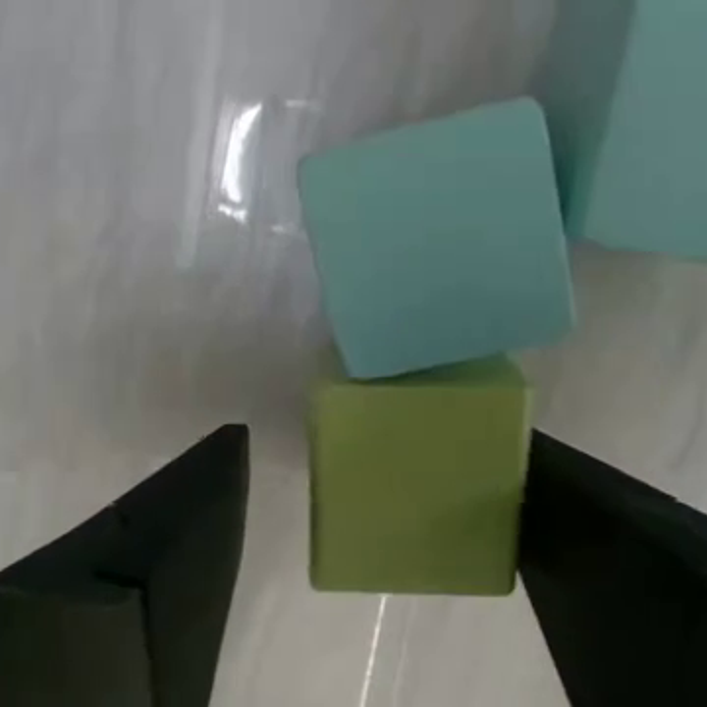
Q: If y counts upward from the bottom of the image, does min(y of the larger teal block located at (698, 89), y of the yellow-green block located at (419, 435)) equal the y of the larger teal block located at (698, 89)?
(A) no
(B) yes
A: A
Q: To crop this photo so the larger teal block located at (698, 89) is cut out but the yellow-green block located at (419, 435) stays in, which side should be trimmed: right or left?
(A) left
(B) right
A: B
Q: If the larger teal block located at (698, 89) were stacked directly on top of the yellow-green block located at (419, 435), which way would the larger teal block located at (698, 89) have to shift sideways in the image: left or right?
(A) right
(B) left
A: B
